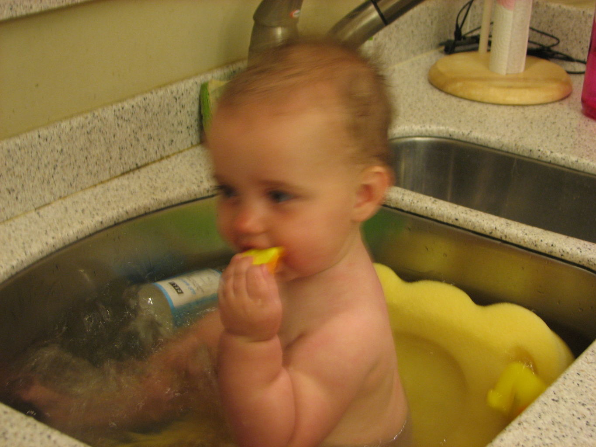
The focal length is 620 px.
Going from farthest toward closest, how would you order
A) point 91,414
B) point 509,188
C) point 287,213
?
point 509,188
point 91,414
point 287,213

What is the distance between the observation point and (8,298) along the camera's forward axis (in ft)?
2.52

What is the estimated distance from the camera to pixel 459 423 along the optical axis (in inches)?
31.8

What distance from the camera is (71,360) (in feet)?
2.60

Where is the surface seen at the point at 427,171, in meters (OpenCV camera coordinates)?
(0.25, -0.10, 1.17)

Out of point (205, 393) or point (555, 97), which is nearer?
point (205, 393)

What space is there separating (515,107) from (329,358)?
0.76 metres

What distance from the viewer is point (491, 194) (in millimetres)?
1130

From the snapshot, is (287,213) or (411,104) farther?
(411,104)

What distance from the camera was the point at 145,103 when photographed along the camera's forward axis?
97 cm

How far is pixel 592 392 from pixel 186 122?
74 centimetres

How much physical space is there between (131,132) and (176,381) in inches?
15.6

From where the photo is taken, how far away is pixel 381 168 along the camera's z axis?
2.19ft

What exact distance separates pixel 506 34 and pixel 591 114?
233 mm

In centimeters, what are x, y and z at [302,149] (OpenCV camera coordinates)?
(0, -7, 58)

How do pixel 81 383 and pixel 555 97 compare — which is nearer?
pixel 81 383

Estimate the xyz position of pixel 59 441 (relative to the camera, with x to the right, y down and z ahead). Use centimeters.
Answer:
(-19, 18, 50)

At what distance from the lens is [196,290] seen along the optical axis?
2.92 feet

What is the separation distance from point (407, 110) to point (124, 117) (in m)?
0.54

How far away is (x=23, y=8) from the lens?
792 millimetres

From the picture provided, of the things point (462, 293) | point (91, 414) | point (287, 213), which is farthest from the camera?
point (462, 293)

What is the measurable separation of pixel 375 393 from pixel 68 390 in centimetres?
38

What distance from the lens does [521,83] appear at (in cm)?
122
